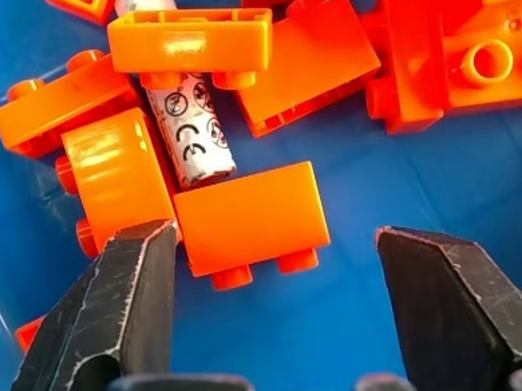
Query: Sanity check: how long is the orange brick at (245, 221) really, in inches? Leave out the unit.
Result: 1.2
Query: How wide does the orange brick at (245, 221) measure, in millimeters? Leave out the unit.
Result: 18
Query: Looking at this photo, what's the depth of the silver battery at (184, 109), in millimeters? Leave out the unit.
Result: 113
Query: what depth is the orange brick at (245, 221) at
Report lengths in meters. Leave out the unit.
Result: 0.110
